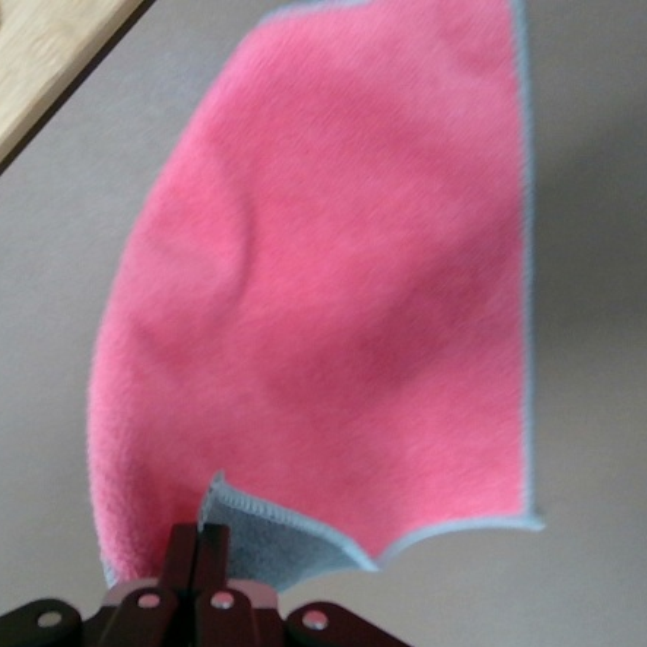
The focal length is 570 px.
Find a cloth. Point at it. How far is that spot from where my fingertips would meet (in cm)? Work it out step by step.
Where the fingertips would meet: at (203, 558), depth ≈ 16.4 cm
Cloth: at (338, 322), depth ≈ 22.9 cm
Forward = object depth - fingertip depth = 22.9 - 16.4 = 6.5 cm
Right of the fingertips ≈ 5.0 cm
Down from the fingertips ≈ -7.2 cm
Straight-line distance = √(forward² + right² + down²) = √(6.5² + 5.0² + (-7.2)²) = 10.9 cm
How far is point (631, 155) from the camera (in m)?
0.207
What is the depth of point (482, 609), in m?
0.293
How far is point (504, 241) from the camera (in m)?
0.222
